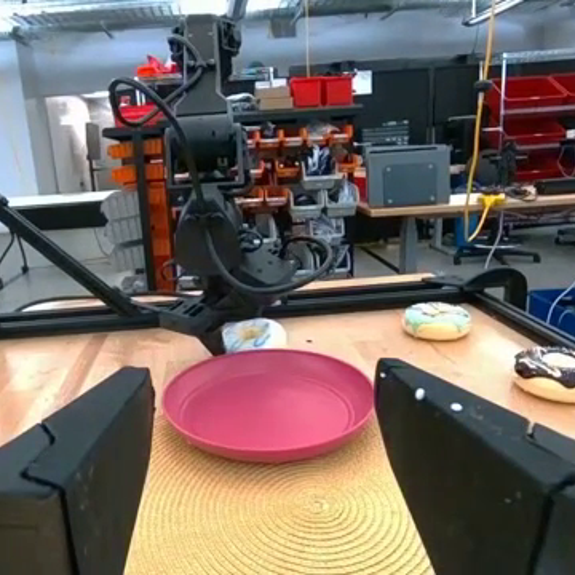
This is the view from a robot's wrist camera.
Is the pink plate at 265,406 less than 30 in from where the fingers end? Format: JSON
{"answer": true}

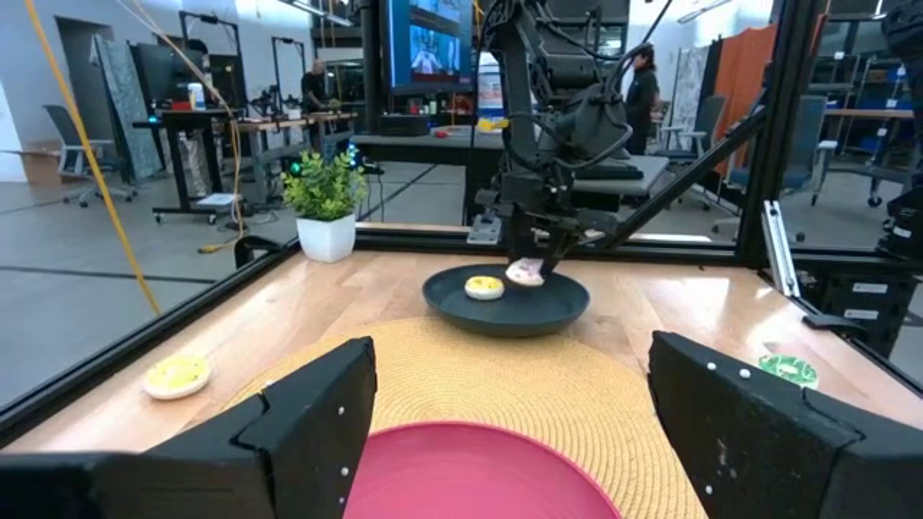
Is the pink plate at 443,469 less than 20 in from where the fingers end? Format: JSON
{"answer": true}

